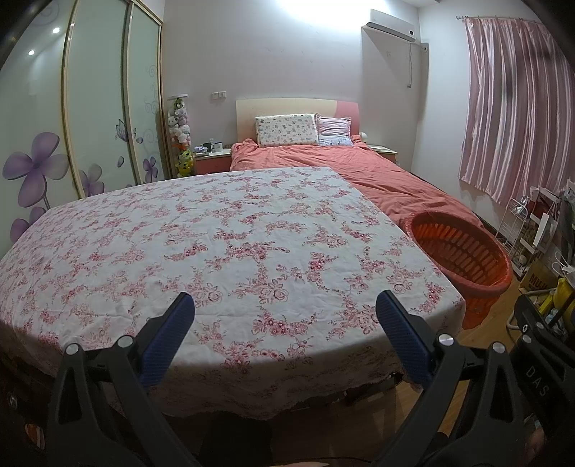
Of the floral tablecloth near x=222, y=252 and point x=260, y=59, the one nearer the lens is the floral tablecloth near x=222, y=252.
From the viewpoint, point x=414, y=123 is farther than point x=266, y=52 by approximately 0.71 m.
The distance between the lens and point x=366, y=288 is 0.25 m.
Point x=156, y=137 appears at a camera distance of 1.88 m.
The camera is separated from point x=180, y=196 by 0.49 m.
